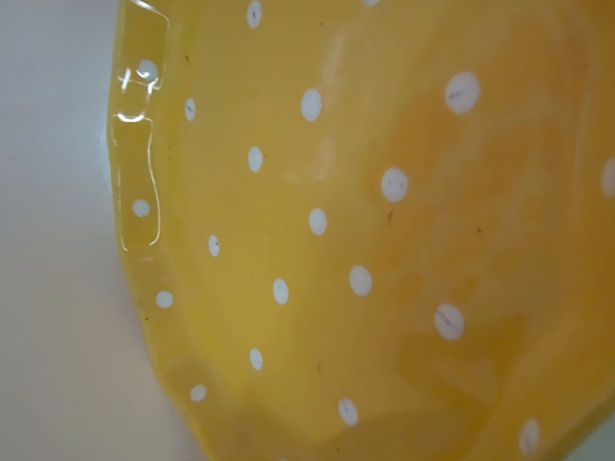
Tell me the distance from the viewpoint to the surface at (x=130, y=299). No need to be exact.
20 cm

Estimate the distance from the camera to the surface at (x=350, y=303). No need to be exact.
14 cm

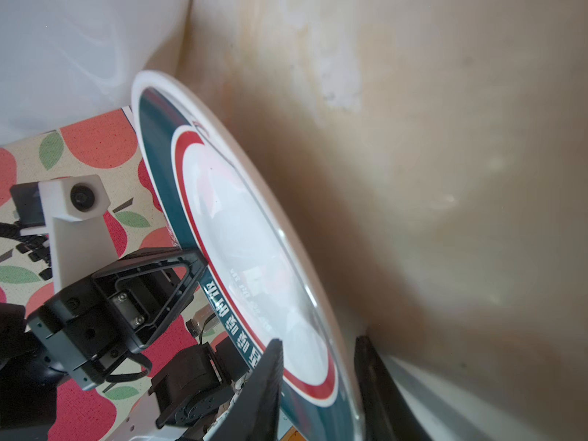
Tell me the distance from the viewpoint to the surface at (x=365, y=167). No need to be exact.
5 cm

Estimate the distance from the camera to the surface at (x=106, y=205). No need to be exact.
23 cm

